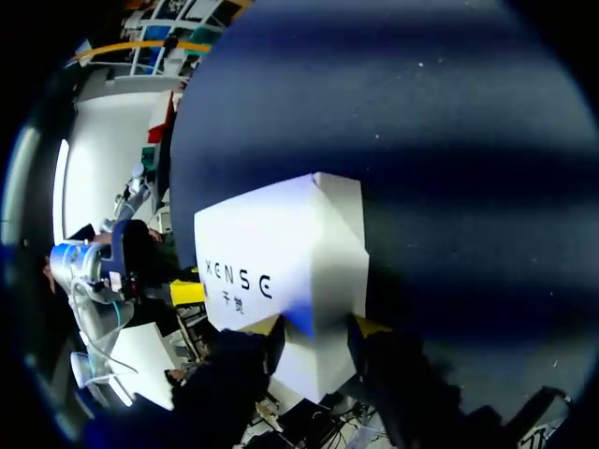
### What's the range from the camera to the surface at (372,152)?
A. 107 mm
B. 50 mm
A

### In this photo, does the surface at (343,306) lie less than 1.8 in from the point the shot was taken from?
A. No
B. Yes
A

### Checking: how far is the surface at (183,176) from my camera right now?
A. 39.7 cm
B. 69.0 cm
A

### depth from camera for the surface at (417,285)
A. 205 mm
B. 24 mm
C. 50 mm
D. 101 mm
D

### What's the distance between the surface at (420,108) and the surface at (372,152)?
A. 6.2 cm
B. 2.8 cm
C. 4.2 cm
C

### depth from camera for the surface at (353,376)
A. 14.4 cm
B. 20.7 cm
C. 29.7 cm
A

